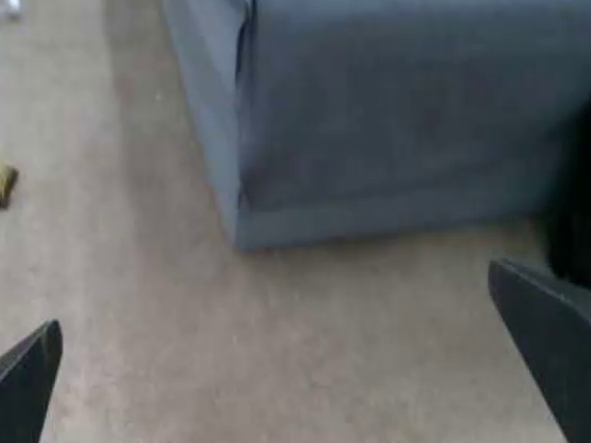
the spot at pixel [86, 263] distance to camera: 0.694 metres
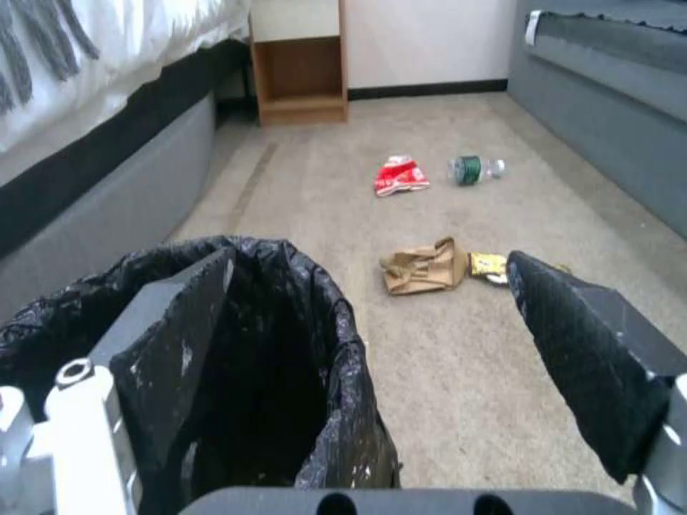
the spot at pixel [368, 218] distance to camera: 0.951 metres
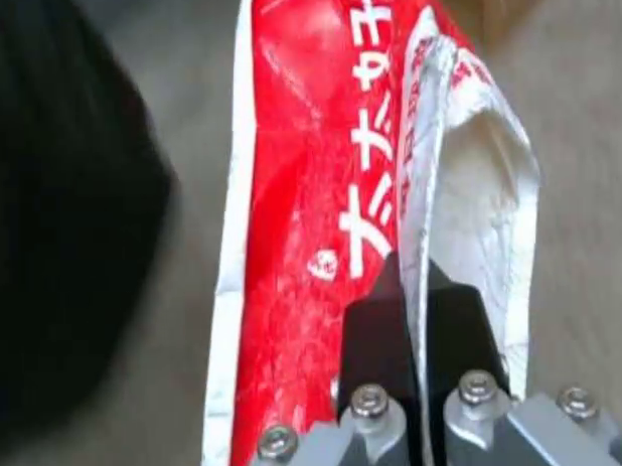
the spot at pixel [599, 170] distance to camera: 0.403 metres
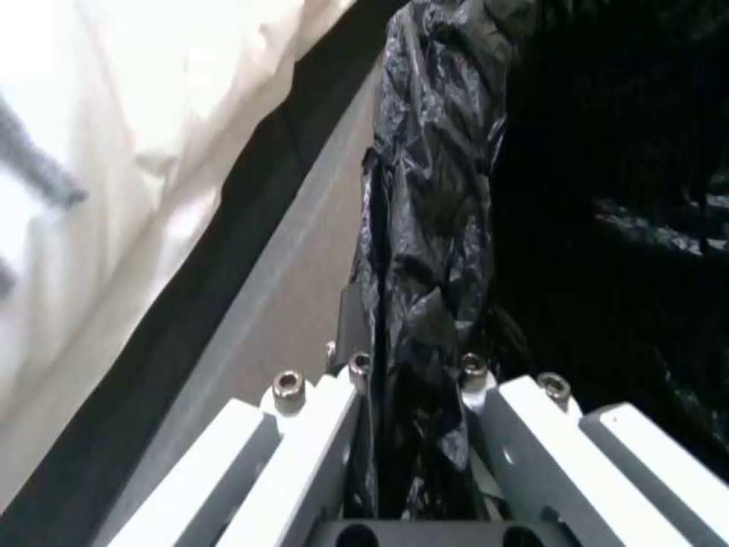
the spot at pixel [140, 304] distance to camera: 0.292 metres
